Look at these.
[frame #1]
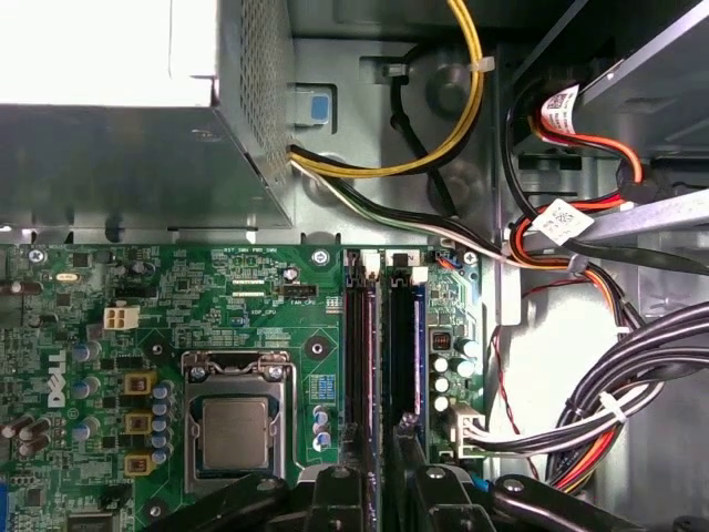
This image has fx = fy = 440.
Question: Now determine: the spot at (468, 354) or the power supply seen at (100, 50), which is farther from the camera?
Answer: the spot at (468, 354)

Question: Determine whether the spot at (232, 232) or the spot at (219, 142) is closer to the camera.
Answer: the spot at (219, 142)

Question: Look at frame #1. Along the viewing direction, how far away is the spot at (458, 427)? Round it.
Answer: 19 cm

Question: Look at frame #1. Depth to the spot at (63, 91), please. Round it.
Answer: 7 cm

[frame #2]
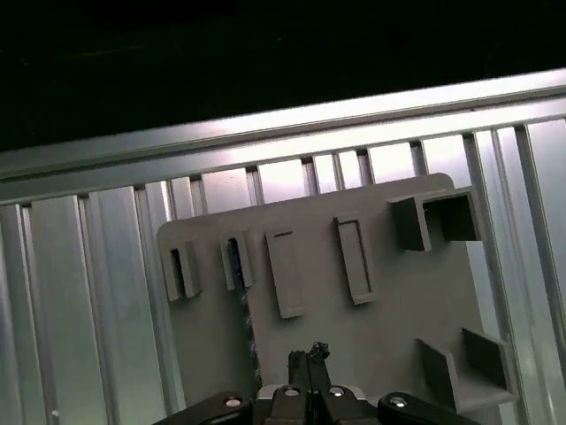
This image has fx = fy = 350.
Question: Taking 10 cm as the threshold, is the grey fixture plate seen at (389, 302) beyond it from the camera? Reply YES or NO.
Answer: YES

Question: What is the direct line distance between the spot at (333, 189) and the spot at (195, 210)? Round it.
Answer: 10 cm

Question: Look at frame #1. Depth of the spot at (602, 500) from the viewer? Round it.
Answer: 23 cm

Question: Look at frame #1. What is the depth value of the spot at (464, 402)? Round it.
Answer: 21 cm

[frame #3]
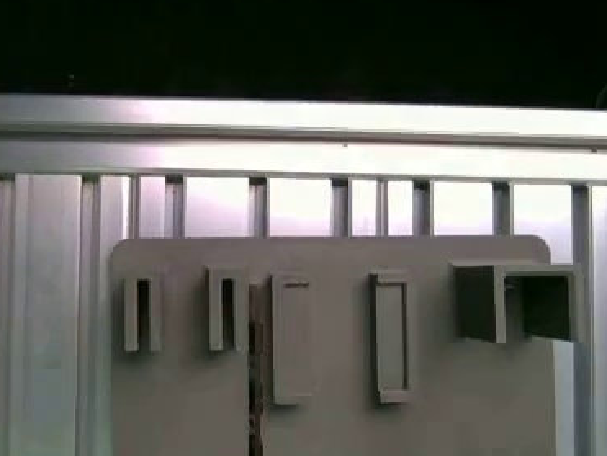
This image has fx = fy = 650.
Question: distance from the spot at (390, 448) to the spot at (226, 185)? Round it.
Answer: 14 cm

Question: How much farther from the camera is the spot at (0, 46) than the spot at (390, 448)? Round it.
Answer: 66 cm

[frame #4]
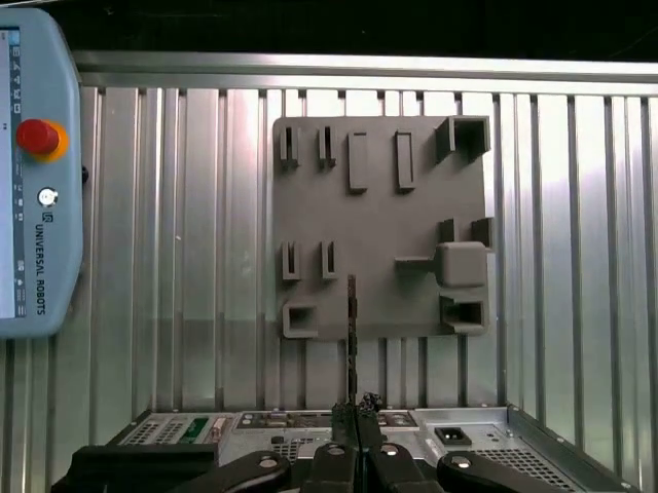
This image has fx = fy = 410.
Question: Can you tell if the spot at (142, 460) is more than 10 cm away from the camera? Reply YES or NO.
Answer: YES

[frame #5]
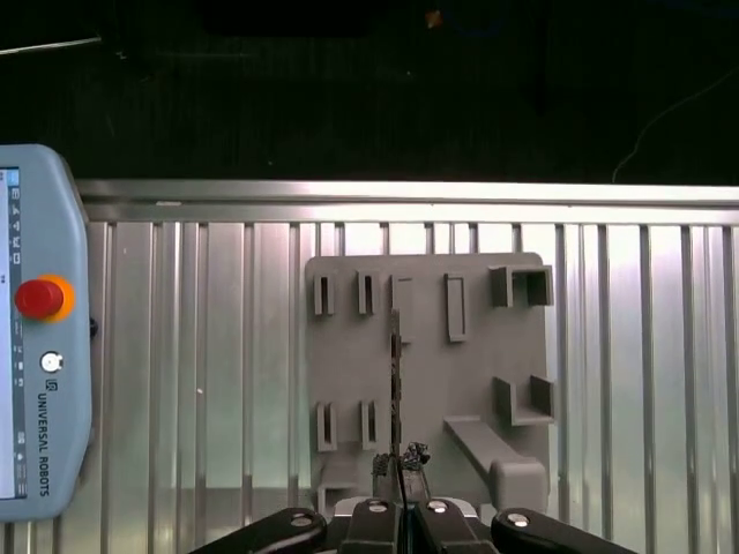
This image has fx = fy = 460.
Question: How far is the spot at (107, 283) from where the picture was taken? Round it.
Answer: 40 cm

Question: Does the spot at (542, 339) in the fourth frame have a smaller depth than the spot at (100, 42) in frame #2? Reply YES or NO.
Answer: YES

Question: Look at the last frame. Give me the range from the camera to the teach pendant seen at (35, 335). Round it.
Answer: 35 cm

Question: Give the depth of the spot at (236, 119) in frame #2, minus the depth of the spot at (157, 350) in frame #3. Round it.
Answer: -4 cm

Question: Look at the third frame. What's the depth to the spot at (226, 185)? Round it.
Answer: 31 cm

